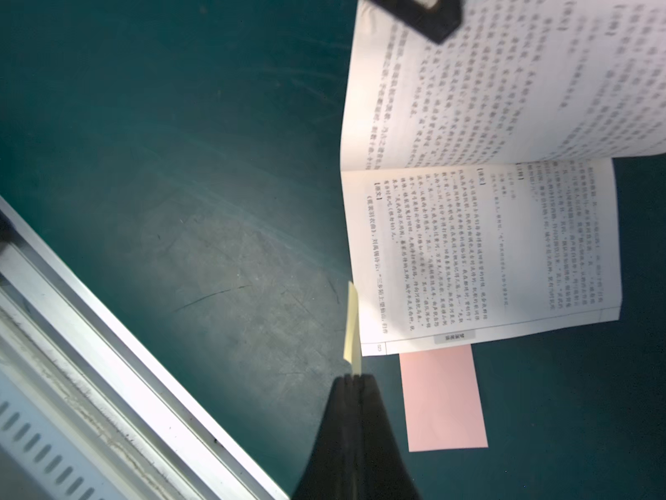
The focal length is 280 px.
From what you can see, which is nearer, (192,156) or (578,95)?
(578,95)

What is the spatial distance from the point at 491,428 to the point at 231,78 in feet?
1.03

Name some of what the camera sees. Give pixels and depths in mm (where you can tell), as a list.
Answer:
- yellow sticky note (352,325)
- book (481,251): 202 mm

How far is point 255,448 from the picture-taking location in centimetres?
22.2

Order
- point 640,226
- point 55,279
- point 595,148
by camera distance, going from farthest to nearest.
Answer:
point 55,279 → point 640,226 → point 595,148

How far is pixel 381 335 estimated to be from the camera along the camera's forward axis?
0.21 metres

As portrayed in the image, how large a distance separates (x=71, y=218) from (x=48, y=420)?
14.9cm

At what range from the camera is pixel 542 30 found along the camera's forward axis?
0.12 meters

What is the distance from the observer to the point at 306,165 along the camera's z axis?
0.21 meters

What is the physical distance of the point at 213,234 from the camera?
8.42 inches

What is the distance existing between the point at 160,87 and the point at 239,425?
0.25m

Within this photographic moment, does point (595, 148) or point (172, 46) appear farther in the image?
point (172, 46)

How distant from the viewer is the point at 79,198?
219mm

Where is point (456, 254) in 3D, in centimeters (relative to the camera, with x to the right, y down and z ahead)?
(9.1, 0.3, 20.3)

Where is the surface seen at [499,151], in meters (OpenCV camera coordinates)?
(0.101, -0.056, 0.165)

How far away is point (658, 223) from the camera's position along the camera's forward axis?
0.644ft

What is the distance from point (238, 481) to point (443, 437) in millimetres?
161

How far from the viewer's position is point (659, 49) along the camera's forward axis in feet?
0.39
